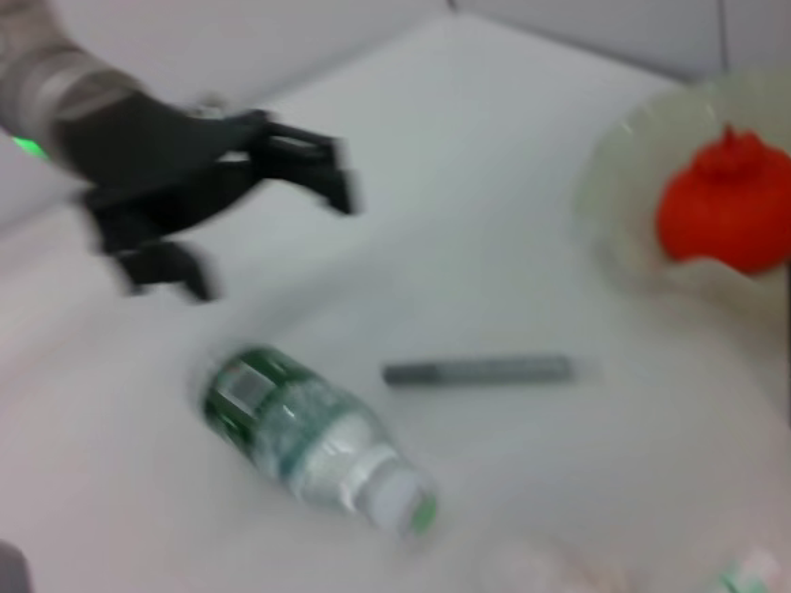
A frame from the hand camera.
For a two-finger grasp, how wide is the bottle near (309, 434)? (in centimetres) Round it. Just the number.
6
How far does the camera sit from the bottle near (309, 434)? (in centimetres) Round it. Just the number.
42
